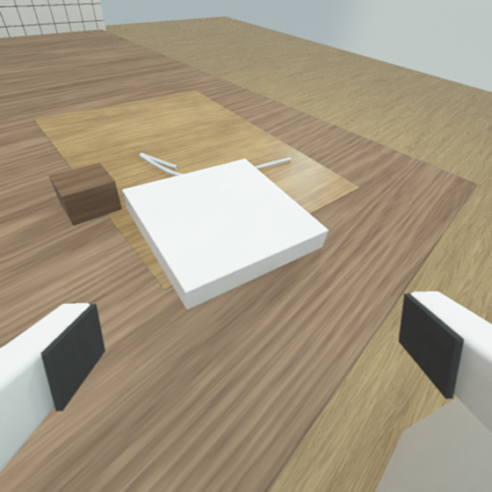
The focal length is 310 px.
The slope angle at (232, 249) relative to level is 0°.
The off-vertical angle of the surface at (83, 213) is 0°.
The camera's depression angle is 45°.
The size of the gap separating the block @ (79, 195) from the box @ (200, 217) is 0.5 cm.
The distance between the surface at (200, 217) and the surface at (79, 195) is 12.5 cm.
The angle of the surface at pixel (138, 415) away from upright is 90°.
